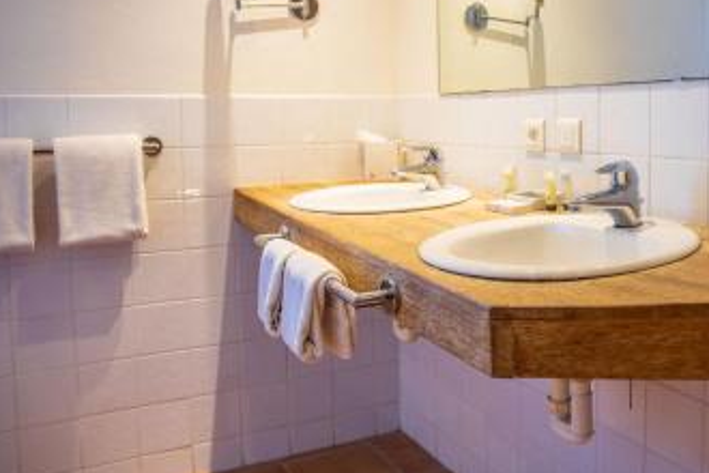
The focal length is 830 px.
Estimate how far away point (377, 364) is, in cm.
314.5
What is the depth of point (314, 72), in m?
2.994
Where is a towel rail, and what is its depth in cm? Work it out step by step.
Location: (346, 291)
Opposite edges: (256, 235), (396, 308)
Apparent size = sqrt((396 - 256)^2 + (308 - 235)^2) = 158 px
Real size: about 30.0 cm
Distance = focal length * real size / apparent size = 830 * 30.0 / 158 = 157.6 cm
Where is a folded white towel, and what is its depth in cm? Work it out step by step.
Location: (314, 310)
Opposite edges: (299, 250), (325, 351)
Apparent size = sqrt((325 - 299)^2 + (351 - 250)^2) = 104 px
Real size: about 21.9 cm
Distance = focal length * real size / apparent size = 830 * 21.9 / 104 = 174.8 cm
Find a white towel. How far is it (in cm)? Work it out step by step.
Location: (99, 190)
Opposite edges: (95, 136), (104, 241)
Apparent size = sqrt((104 - 95)^2 + (241 - 136)^2) = 105 px
Real size: about 31.7 cm
Distance = focal length * real size / apparent size = 830 * 31.7 / 105 = 250.6 cm
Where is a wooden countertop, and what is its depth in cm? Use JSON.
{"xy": [611, 295], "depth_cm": 134.9}
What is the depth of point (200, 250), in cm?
281.2
